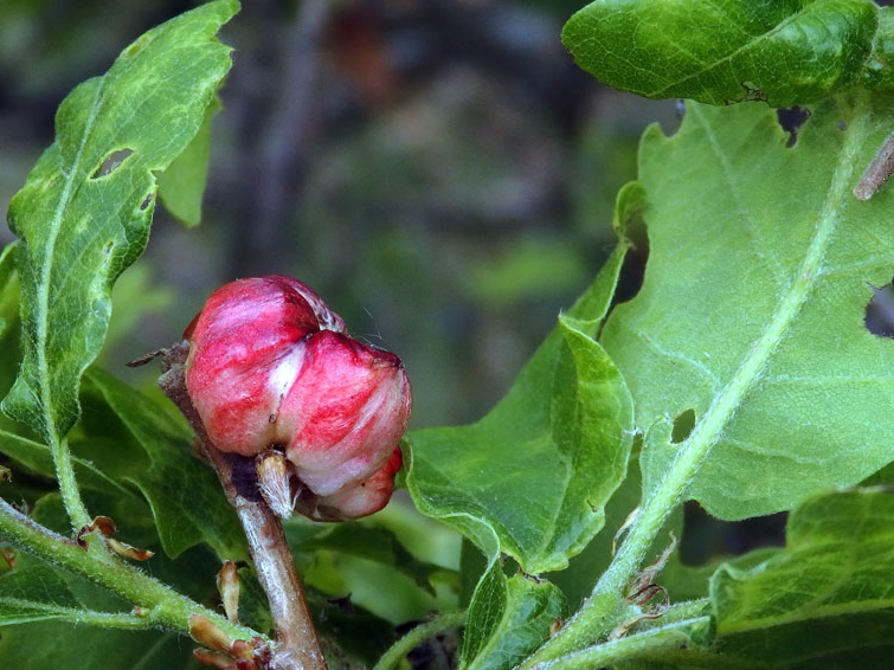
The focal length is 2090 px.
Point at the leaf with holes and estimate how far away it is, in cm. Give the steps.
Position in the image: (101, 200)
Endpoints: (15, 417), (194, 8)
Span in the image = sqrt((194 - 15)^2 + (417 - 8)^2) = 446 px
Actual span ≈ 3.7 cm
Depth = focal length * actual span / span in the image = 2090 * 3.7 / 446 = 17.3 cm
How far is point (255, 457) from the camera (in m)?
0.172
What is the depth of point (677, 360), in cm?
17.8
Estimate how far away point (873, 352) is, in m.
0.175
